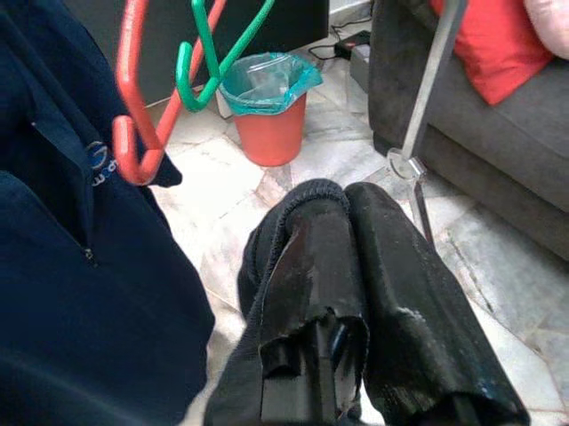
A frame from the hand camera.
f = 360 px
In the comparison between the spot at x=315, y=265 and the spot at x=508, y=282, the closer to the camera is the spot at x=315, y=265.
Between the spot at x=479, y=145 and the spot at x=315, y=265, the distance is 79.7 cm.
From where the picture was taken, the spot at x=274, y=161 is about 111.6 cm away.
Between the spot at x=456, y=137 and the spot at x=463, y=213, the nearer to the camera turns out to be the spot at x=456, y=137.
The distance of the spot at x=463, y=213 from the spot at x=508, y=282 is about 22.2 cm.
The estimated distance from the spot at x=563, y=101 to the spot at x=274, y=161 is 71.3 cm.
